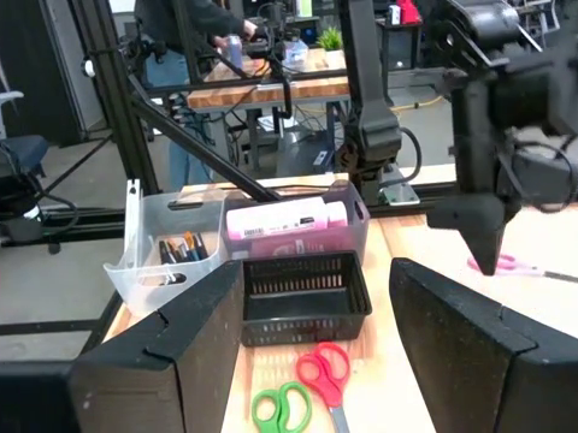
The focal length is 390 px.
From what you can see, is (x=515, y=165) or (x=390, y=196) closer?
(x=515, y=165)

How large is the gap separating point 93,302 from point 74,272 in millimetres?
338

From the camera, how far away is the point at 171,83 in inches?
68.56

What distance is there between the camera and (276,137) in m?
2.36

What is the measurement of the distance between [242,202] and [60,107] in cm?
378.0

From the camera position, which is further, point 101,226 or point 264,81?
point 264,81

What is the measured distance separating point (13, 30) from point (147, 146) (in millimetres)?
3716

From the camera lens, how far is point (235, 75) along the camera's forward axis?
1.70m

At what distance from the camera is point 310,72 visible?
1.52 metres

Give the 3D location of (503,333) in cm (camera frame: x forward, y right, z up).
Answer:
(6.4, 3.5, -1.9)

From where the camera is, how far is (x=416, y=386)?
38.1 centimetres

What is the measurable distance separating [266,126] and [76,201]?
4.915 ft

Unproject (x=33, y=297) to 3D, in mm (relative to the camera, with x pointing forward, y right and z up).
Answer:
(1912, -1259, -399)

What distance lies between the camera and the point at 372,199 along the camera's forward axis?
2.103 ft

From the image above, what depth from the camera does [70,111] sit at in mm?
3657

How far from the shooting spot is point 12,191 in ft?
2.08

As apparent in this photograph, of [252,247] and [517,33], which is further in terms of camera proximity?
[252,247]

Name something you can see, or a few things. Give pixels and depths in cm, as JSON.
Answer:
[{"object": "blade", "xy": [561, 277], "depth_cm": 49.0}]
